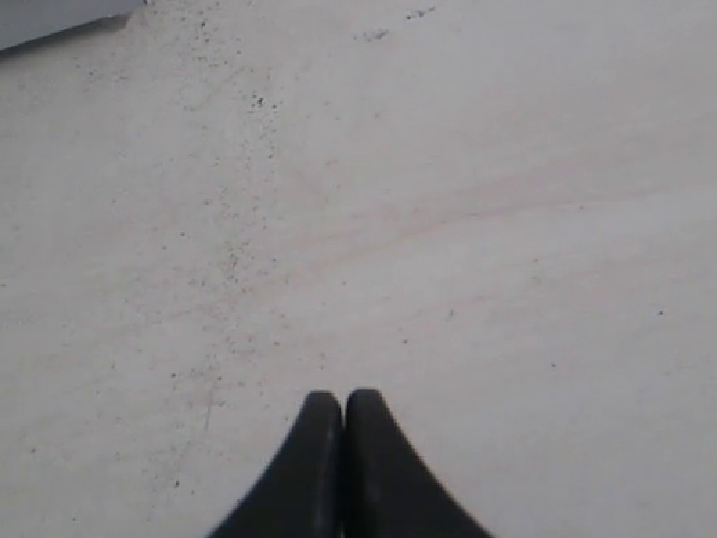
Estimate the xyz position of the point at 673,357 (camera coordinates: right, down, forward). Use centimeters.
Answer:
(8.2, 2.3, 18.0)

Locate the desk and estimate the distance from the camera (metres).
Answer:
[529, 230], 0.196 metres

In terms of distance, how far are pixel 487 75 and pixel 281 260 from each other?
87mm

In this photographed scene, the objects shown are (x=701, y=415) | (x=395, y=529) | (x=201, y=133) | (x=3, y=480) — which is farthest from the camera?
(x=201, y=133)

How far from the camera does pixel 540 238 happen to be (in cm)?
19.5

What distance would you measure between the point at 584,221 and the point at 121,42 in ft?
0.552

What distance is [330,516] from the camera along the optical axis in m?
0.079

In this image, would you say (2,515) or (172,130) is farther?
(172,130)

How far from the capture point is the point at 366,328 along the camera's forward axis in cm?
19.5

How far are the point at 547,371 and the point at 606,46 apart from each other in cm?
10.2

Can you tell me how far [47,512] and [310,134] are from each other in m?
0.134

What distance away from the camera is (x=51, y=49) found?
0.243 metres

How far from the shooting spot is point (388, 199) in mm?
206

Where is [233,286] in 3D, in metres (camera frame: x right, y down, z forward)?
(-0.038, 0.005, 0.205)

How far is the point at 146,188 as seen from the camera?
0.220 meters

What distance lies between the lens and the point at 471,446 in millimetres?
181

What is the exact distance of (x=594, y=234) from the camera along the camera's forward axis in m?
0.193

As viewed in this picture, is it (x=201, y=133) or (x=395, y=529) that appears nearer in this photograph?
(x=395, y=529)
